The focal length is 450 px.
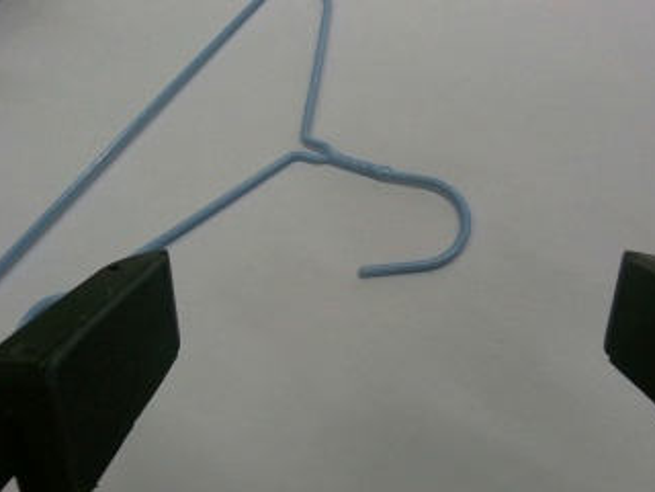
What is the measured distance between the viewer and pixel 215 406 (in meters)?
0.179

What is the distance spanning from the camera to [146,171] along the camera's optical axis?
9.83 inches

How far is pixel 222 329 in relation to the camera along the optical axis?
0.642ft

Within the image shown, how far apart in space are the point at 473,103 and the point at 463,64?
3.2 centimetres

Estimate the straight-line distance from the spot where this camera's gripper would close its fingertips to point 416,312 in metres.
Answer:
0.080

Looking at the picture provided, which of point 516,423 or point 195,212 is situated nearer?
point 516,423

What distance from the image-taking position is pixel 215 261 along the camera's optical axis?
0.700ft

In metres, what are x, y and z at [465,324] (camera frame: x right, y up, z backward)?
(0.057, -0.032, -0.179)

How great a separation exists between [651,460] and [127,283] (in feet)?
0.568

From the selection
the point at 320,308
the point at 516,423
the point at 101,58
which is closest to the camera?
the point at 516,423

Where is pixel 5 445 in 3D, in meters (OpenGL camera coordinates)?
(-0.042, -0.026, -0.060)

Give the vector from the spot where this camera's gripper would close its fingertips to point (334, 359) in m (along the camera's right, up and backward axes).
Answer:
(-0.011, -0.040, -0.069)

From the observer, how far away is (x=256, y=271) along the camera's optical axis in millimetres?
207

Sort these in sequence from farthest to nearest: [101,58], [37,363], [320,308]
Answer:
[101,58]
[320,308]
[37,363]

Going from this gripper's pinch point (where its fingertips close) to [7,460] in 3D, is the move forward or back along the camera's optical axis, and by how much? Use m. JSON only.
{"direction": "back", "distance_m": 0.052}

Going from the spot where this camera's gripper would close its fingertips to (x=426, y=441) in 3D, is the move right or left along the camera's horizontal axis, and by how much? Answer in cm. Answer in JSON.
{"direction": "right", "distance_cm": 2.2}

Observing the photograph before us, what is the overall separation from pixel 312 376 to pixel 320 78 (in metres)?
0.175

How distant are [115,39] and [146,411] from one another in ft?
0.862

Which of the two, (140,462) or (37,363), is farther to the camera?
(140,462)

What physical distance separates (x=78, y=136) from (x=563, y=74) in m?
0.283

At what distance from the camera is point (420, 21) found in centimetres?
28.0

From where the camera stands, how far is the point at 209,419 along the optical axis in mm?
177

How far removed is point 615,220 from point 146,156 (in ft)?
0.795

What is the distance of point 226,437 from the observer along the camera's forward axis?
0.173 metres

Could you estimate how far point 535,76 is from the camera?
0.789 ft

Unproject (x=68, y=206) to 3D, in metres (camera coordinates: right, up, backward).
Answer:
(-0.140, 0.022, -0.245)

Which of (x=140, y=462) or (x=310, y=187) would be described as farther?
(x=310, y=187)
